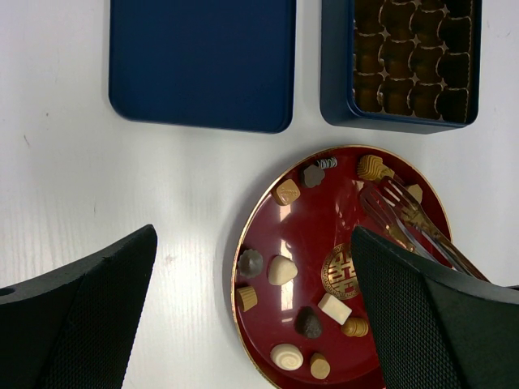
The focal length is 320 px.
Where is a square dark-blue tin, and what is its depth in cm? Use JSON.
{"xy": [401, 58], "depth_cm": 38.4}
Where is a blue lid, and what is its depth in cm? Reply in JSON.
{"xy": [195, 62], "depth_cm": 32.7}
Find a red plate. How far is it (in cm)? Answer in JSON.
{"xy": [309, 231], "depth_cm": 37.1}
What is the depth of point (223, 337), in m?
0.344
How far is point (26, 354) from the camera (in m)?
0.066
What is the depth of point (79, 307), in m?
0.085
